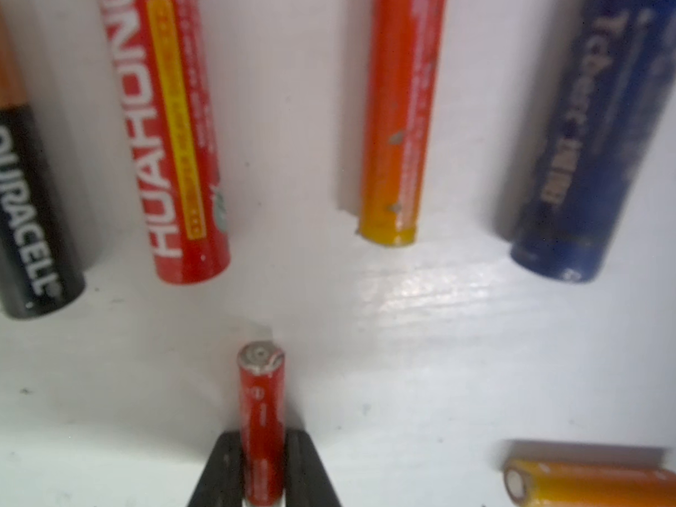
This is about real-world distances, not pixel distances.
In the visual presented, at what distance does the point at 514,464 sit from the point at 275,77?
10.6 centimetres

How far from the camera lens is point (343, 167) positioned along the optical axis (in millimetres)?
68

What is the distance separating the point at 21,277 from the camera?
5.2cm

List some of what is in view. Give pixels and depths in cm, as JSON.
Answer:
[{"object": "skinny red battery", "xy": [261, 411], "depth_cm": 8.1}, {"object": "table", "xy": [432, 371], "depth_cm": 9.3}]

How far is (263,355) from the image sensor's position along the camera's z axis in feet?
0.260

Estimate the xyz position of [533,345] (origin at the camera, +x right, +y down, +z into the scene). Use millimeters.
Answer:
(42, 19, 94)

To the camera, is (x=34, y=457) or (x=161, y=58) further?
(x=34, y=457)

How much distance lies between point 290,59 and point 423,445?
0.299 ft

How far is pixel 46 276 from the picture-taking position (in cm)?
5.4

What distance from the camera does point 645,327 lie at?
0.096 metres

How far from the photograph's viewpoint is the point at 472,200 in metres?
0.076

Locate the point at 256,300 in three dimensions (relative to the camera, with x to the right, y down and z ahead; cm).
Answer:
(-1.7, 0.9, 7.7)

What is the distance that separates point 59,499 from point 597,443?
142mm

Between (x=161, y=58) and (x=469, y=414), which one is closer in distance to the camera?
(x=161, y=58)

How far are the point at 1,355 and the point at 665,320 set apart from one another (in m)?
0.145

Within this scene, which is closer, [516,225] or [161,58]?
[161,58]

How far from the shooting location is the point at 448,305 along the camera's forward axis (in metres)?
0.085

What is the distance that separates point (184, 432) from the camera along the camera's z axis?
8.8cm
